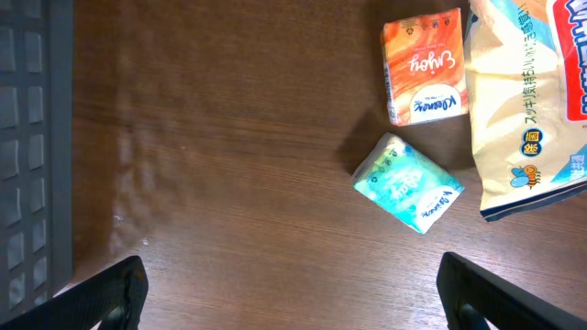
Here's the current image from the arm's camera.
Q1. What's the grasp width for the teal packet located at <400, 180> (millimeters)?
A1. 52 mm

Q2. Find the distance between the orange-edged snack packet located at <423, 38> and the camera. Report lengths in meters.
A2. 0.209 m

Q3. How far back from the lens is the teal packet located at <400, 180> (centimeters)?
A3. 23.5 cm

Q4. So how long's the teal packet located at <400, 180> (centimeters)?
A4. 7.5 cm

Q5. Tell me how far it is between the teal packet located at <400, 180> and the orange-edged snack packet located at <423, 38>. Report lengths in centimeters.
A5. 10.5 cm

